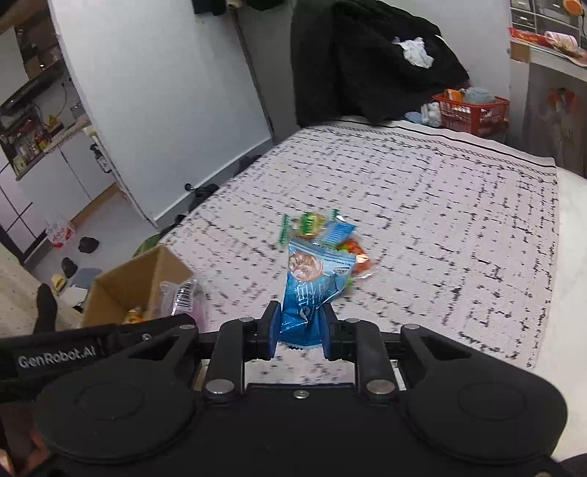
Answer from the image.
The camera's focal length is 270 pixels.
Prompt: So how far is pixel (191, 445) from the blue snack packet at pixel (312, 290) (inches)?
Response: 4.2 inches

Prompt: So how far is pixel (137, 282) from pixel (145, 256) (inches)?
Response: 2.2 inches

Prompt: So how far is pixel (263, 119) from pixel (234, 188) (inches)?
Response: 49.5 inches

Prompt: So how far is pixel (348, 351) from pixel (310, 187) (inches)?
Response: 15.9 inches

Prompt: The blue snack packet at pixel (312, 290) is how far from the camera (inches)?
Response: 5.5 inches

